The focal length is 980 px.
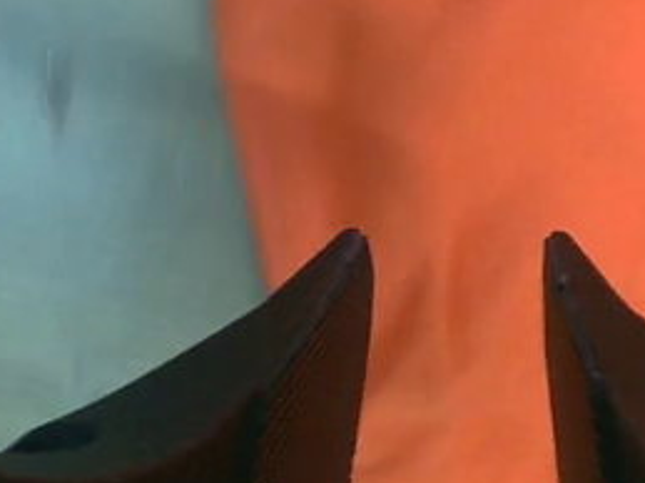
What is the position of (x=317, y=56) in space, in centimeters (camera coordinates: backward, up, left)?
(-18.6, 3.5, 0.1)

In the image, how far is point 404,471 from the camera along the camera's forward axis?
21.8 cm

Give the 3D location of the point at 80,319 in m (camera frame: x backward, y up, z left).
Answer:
(-0.204, -0.015, 0.046)

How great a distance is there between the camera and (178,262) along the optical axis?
0.659 ft

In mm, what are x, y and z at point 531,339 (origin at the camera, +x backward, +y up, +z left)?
(-208, -21, -45)

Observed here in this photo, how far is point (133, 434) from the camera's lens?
0.08 m

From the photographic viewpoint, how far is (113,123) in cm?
18.9

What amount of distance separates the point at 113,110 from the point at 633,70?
0.331 ft

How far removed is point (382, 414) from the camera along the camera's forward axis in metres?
0.21

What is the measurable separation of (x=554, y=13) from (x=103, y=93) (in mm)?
86

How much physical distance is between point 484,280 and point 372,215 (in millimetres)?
28

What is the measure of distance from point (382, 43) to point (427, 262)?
1.80 inches

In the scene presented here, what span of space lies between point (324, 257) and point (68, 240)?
0.262ft

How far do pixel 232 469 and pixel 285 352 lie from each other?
0.03m

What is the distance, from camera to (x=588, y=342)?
0.10m

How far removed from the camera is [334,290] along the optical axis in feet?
0.39

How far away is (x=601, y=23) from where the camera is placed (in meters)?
0.18

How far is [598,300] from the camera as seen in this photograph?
0.359ft
